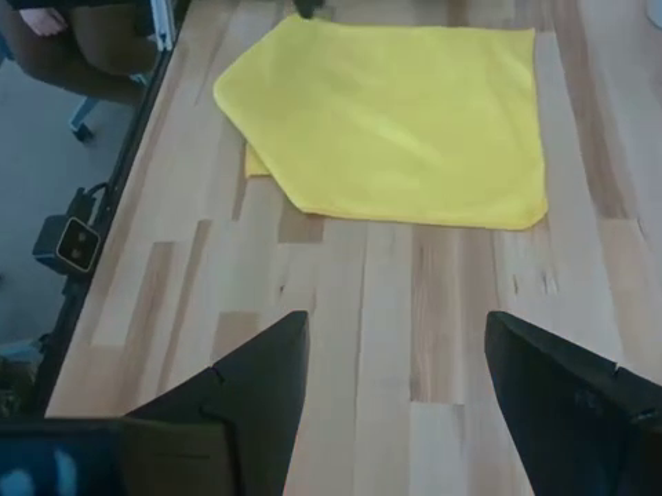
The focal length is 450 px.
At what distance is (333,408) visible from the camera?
14.55 inches

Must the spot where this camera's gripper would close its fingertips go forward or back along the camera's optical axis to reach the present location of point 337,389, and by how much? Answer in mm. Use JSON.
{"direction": "forward", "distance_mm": 268}

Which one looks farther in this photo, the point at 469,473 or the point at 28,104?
the point at 28,104

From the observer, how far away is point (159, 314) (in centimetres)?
43.1

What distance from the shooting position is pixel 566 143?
0.46 meters

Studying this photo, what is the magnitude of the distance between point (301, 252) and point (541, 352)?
1.212ft

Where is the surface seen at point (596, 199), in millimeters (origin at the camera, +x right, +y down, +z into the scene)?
(259, -48, 423)

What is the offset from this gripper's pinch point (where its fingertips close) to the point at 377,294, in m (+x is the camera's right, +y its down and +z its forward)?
(0.027, 0.023, 0.303)

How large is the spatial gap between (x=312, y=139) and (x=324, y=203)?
0.269 feet

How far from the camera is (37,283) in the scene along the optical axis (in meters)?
1.49

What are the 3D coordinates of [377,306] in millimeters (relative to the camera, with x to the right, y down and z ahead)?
(42, 53, 405)

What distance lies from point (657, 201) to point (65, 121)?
6.709 ft

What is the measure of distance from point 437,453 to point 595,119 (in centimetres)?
38.2

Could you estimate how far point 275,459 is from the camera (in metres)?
0.08

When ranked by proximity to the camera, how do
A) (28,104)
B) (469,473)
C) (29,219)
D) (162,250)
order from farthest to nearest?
(28,104) → (29,219) → (162,250) → (469,473)

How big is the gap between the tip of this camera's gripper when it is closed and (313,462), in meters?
0.29

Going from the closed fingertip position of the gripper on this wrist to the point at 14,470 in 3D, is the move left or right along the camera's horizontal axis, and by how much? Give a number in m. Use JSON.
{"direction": "left", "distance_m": 0.042}

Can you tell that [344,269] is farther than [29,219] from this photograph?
No

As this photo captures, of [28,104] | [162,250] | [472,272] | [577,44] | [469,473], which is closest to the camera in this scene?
[469,473]

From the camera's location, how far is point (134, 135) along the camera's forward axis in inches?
21.44

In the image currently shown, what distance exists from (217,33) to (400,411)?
0.54m

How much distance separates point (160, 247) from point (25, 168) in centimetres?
165.4

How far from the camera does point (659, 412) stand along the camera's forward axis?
5.7 cm

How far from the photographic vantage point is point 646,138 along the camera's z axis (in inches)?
17.61

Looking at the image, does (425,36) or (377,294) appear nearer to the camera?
(377,294)

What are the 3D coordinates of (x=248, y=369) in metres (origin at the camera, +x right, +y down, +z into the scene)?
(-0.013, 0.020, 0.074)

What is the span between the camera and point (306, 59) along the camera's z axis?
566 mm
